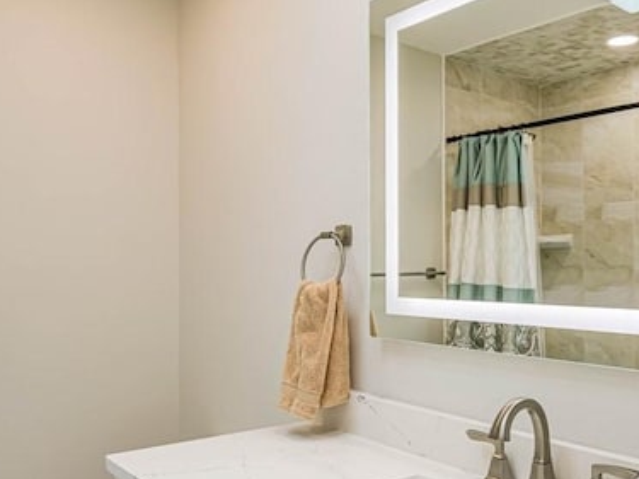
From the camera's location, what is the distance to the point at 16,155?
2.23 m

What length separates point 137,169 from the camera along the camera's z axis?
8.10 feet

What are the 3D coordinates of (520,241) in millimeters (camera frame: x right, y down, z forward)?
(395, 3, 1256)

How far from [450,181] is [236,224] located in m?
0.94

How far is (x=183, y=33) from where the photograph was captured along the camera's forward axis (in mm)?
2551

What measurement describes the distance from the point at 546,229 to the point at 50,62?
181 centimetres

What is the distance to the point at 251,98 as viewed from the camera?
82.7 inches

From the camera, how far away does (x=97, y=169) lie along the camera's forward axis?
2.38 metres

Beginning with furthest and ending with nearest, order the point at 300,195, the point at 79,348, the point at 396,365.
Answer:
the point at 79,348
the point at 300,195
the point at 396,365

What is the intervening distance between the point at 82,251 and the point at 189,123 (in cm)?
60

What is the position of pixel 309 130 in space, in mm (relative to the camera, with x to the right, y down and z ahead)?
(-25, -300, 1832)

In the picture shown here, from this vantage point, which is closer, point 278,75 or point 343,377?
point 343,377

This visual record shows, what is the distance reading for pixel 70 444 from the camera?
7.47 feet

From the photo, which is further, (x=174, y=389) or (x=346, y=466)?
(x=174, y=389)

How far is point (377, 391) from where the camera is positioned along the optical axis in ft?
5.15

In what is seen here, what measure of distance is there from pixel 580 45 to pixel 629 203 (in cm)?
31

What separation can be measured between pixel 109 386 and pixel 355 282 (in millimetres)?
1163

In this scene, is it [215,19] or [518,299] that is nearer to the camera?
[518,299]

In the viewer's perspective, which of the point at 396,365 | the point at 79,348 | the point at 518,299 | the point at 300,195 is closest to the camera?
the point at 518,299

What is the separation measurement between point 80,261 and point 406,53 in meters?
1.40

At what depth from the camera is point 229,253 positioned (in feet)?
7.24

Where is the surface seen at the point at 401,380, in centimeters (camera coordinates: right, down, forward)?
(19, 33, 150)

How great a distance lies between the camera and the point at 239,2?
2185mm
